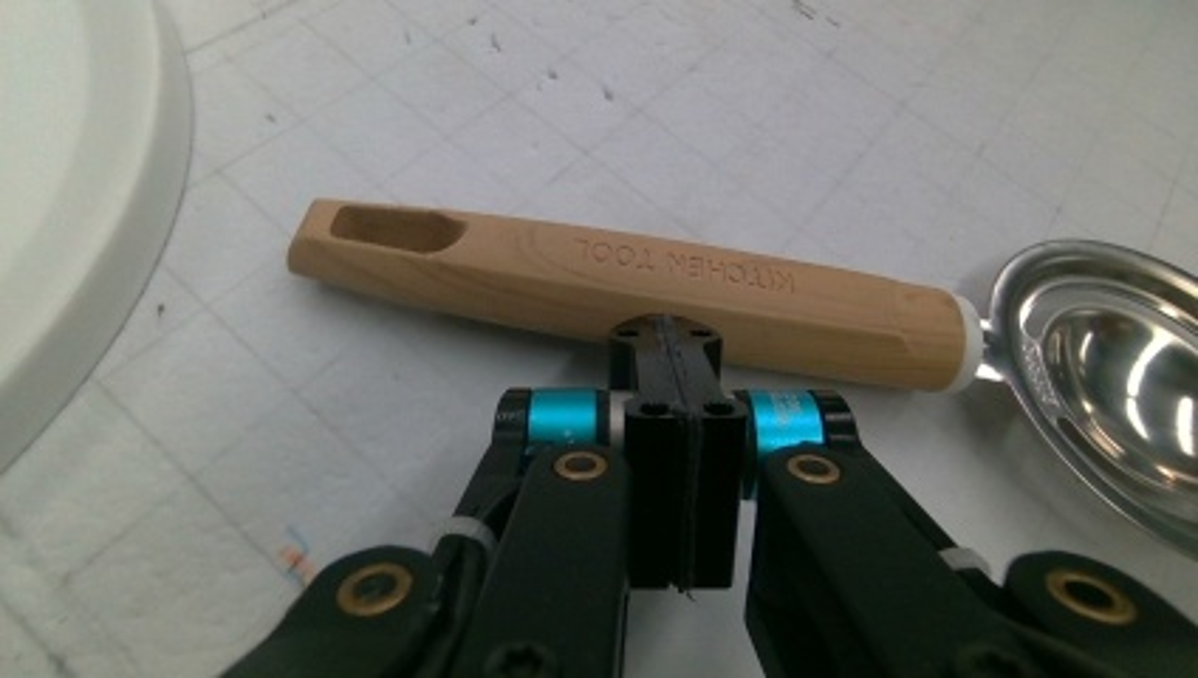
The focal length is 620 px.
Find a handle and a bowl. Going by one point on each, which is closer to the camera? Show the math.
Handle: pixel (623, 283), depth: about 10.0 cm
Bowl: pixel (1117, 382), depth: about 13.4 cm
Depths: 10.0 < 13.4
Closer to the camera: handle
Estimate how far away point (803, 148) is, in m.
0.153
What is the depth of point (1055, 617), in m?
0.051
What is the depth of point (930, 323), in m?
0.111
